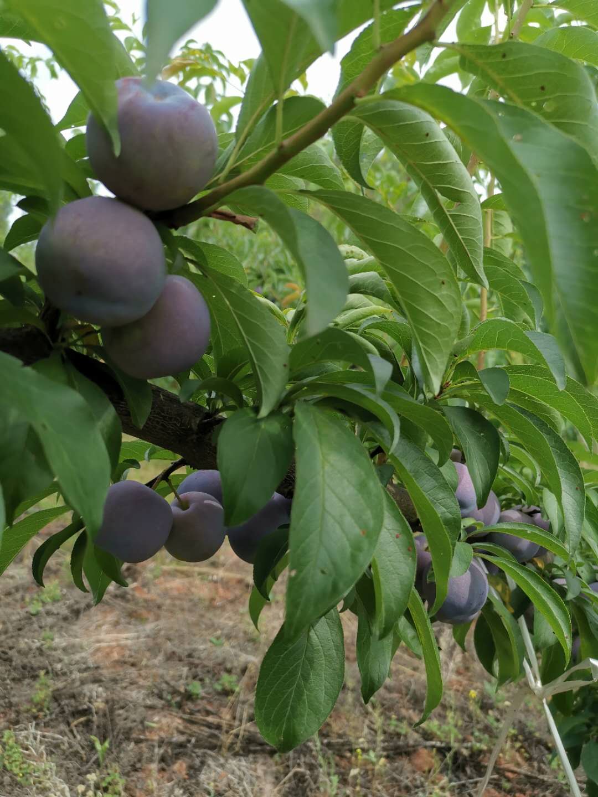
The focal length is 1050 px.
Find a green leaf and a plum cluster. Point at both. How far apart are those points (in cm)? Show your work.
Green leaf: pixel (328, 516), depth ≈ 45.6 cm
Plum cluster: pixel (127, 242), depth ≈ 43.7 cm
Gap across the image ≈ 14.3 cm
Depth gap = 45.6 - 43.7 = 1.9 cm
Total distance = √(gap across the image² + depth gap²) = √(14.3² + 1.9²) = 14.4 cm
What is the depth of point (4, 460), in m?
0.443
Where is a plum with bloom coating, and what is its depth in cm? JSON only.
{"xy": [155, 146], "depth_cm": 43.9}
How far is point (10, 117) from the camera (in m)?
0.414
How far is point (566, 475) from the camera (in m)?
0.653
